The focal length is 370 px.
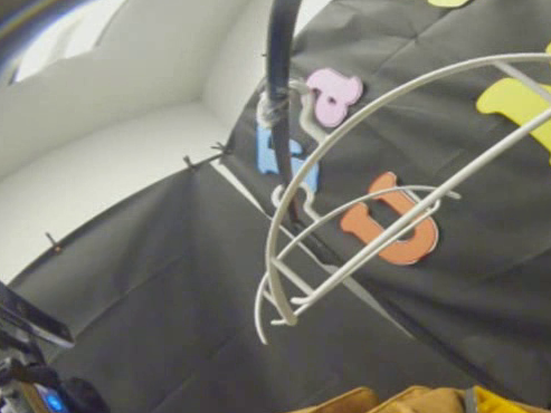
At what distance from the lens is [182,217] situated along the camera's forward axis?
1300 mm

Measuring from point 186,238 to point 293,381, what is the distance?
0.674m

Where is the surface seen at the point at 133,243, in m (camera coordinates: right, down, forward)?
(-0.615, 0.125, 1.472)

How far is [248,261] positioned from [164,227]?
0.415 meters

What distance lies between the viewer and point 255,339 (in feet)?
3.920

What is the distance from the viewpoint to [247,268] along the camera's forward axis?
3.828 ft

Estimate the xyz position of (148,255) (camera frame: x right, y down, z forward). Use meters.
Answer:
(-0.529, 0.174, 1.424)

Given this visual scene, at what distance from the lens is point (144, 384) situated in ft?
4.276

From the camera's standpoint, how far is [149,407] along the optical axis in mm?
1215

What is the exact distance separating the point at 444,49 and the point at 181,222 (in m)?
1.021

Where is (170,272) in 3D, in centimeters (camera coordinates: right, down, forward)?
(-41.5, 24.8, 136.1)

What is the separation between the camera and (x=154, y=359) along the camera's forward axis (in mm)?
1416

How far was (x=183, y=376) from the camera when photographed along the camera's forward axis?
137.9 centimetres

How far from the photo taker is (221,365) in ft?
4.206

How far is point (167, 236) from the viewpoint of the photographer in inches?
53.40

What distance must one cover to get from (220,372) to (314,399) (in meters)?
0.401
